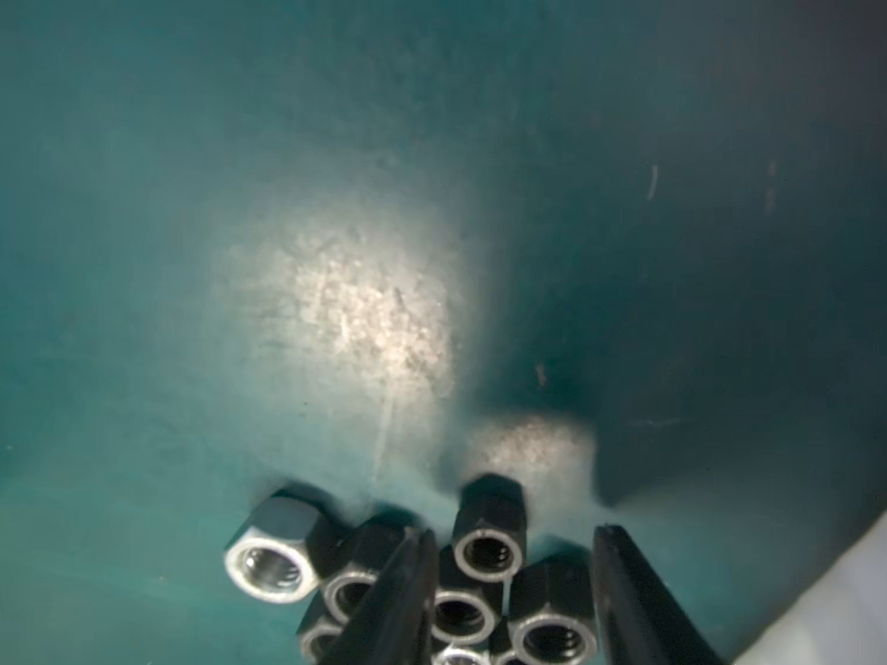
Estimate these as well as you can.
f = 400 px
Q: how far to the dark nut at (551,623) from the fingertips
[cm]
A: 2.0
